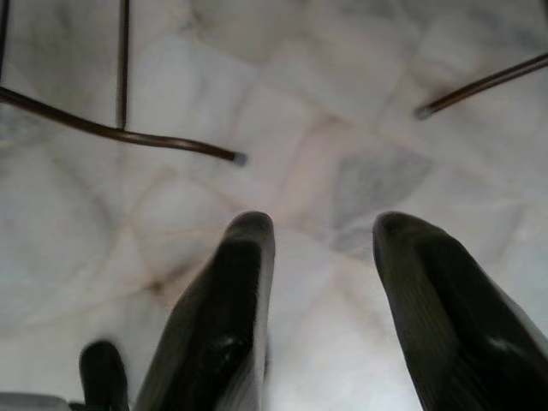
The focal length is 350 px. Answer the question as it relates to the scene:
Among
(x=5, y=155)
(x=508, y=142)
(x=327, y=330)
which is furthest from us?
(x=5, y=155)

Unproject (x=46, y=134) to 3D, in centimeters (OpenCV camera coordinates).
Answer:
(-55.6, -16.8, 83.6)

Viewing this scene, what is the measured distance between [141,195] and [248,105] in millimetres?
312

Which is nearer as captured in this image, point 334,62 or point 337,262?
point 337,262

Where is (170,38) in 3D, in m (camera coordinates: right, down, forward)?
(-0.256, -0.403, 0.846)

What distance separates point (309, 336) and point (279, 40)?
2.188 ft

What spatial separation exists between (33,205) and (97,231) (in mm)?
200

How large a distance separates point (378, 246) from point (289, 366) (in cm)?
59.6

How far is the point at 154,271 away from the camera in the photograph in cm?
68.6

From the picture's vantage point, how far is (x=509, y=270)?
624mm

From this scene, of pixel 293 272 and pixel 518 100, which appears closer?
pixel 293 272

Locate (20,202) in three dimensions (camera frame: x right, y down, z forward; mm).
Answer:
(-602, -1, 815)

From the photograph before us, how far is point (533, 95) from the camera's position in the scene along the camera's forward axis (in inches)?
30.88

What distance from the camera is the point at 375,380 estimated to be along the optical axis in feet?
1.98

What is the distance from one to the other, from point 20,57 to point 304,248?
2.829 ft

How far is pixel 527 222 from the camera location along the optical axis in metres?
0.66

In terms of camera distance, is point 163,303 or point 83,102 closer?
point 163,303

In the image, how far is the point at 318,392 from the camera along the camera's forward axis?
0.61 metres

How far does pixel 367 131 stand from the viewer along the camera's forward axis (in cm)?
74.8

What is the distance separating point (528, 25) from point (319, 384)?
3.075 ft

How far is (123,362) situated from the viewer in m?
0.64

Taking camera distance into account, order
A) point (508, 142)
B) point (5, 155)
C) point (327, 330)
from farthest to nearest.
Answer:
1. point (5, 155)
2. point (508, 142)
3. point (327, 330)

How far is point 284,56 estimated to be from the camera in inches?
32.22
